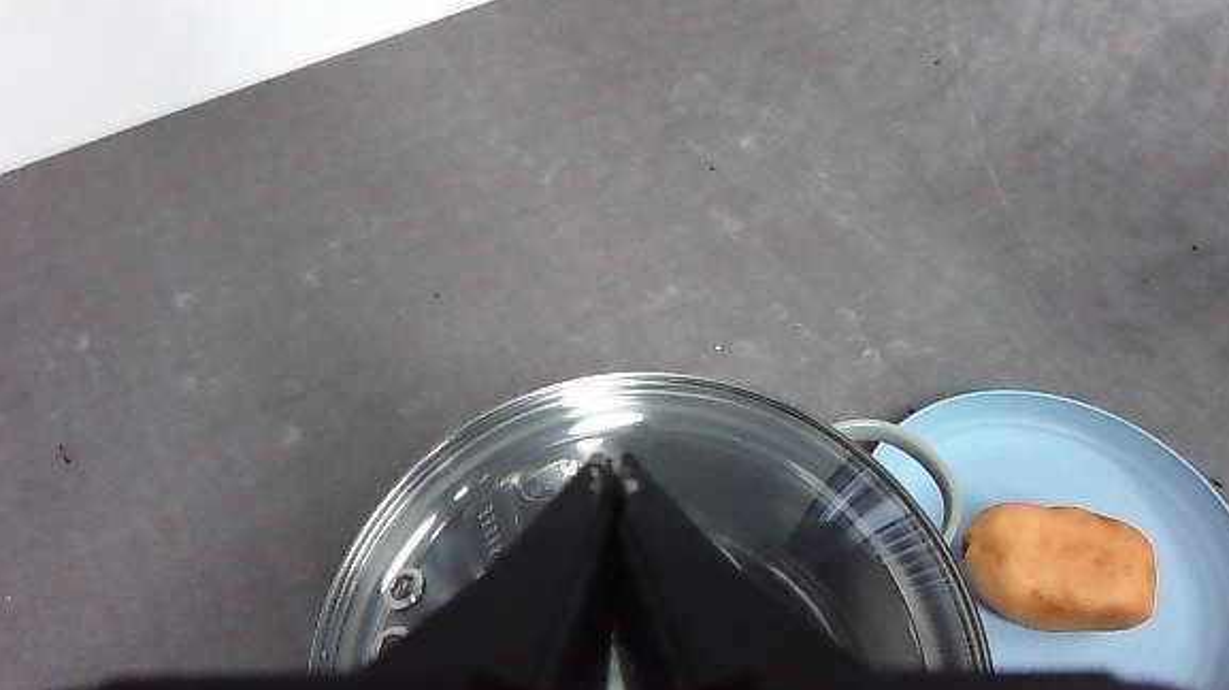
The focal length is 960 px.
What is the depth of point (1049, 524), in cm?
46.6
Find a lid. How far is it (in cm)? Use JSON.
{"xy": [767, 480], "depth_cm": 43.9}
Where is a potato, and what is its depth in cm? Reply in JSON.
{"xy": [1061, 567], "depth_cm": 45.5}
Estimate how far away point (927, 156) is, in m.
0.72
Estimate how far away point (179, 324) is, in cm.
63.7
